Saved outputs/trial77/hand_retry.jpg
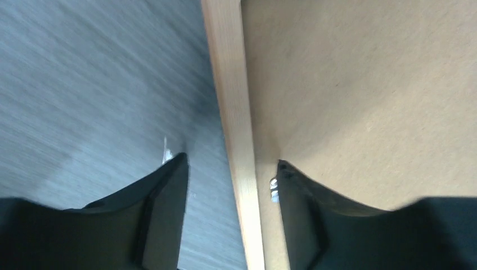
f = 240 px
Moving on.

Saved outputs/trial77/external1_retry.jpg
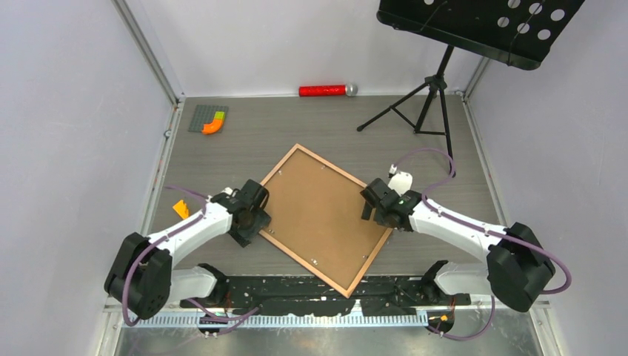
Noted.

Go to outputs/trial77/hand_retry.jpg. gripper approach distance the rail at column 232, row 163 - 0.2 inches
